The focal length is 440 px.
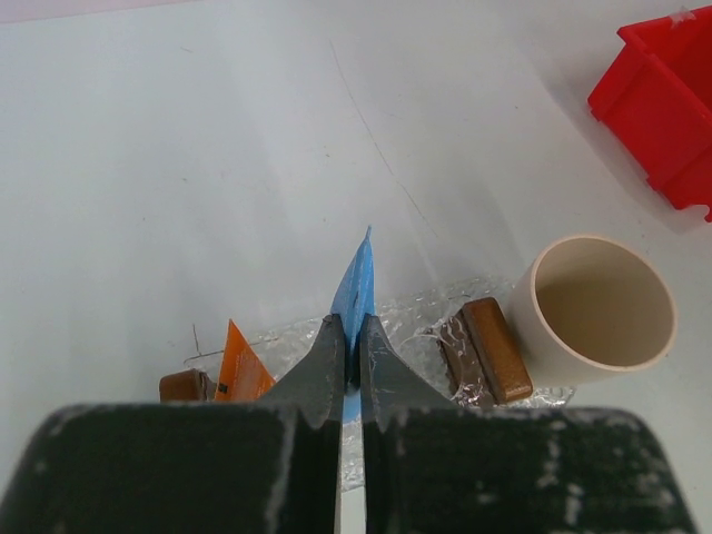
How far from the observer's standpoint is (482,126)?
1.392ft

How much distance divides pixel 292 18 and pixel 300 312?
34.4 centimetres

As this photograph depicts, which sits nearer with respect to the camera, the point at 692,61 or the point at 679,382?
the point at 679,382

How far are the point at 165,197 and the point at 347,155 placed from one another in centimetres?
16.2

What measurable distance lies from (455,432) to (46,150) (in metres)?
0.457

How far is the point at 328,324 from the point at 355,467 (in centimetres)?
4.4

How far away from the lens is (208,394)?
227 mm

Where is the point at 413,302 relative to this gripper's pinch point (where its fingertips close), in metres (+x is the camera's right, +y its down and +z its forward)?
(0.043, 0.007, 0.187)

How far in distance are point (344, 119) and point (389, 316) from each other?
0.203m

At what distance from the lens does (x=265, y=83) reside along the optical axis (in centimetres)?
42.8

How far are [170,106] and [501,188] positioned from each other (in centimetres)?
31.7

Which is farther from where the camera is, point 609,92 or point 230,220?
point 609,92

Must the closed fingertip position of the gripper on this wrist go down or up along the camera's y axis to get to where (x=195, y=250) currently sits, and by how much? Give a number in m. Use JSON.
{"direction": "up", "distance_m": 0.033}

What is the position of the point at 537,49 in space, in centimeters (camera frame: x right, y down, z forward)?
(20.0, -24.8, 48.3)

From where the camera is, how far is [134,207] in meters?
0.356

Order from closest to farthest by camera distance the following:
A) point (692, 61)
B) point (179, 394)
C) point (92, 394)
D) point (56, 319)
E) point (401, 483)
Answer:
point (401, 483) < point (179, 394) < point (92, 394) < point (56, 319) < point (692, 61)

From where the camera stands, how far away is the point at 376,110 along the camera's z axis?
423mm

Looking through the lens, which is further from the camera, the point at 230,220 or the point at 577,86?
the point at 577,86

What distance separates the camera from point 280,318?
324mm

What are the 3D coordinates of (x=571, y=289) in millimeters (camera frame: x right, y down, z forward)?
(139, 13, 283)

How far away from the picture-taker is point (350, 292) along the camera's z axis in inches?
5.42

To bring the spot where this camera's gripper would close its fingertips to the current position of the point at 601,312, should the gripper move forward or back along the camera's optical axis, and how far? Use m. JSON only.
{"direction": "forward", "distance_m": 0.122}

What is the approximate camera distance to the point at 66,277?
12.82 inches

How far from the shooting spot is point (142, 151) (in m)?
0.382

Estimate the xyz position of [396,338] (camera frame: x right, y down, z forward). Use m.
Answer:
(0.027, 0.050, 0.320)

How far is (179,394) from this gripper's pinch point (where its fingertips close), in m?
0.121

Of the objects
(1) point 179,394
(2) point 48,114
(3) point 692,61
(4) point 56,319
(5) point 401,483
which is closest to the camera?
(5) point 401,483
